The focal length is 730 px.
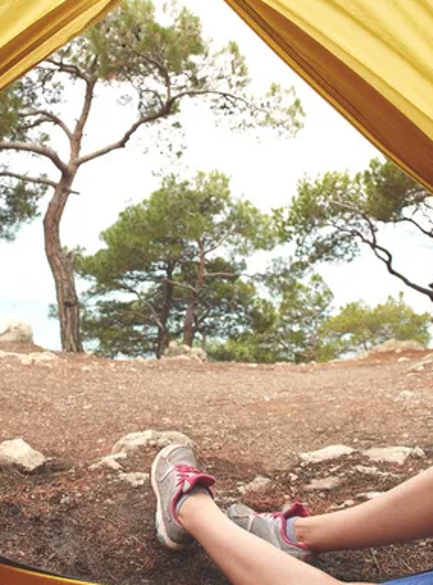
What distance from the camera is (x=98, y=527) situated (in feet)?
6.62

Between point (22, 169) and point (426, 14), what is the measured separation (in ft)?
21.4

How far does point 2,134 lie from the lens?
6.78 m

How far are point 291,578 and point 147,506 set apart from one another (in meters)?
0.91

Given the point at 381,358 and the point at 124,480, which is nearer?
the point at 124,480

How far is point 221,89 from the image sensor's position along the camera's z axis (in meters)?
7.08

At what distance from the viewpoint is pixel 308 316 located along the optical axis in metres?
9.98

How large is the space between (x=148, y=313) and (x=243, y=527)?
814cm

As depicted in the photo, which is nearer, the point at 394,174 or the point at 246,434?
the point at 246,434

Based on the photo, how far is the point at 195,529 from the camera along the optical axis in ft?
5.06

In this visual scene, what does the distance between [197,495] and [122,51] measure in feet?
19.4

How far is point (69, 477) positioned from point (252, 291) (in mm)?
7087

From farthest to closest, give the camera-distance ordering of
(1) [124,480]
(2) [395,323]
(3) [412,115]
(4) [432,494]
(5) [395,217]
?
(2) [395,323]
(5) [395,217]
(1) [124,480]
(3) [412,115]
(4) [432,494]

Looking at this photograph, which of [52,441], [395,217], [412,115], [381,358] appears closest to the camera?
[412,115]

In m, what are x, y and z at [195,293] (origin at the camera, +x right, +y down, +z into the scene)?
(-0.27, 0.01, 9.57)

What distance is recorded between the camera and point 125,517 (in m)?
2.05

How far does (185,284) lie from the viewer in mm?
9521

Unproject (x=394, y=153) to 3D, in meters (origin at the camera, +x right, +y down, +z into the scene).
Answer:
(0.42, -0.33, 1.72)

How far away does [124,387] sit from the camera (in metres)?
4.98

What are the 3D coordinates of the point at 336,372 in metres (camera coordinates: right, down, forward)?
(0.96, 0.64, 5.99)

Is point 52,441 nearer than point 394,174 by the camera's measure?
Yes

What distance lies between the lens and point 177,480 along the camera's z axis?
5.48 ft

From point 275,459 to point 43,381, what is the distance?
2.25m
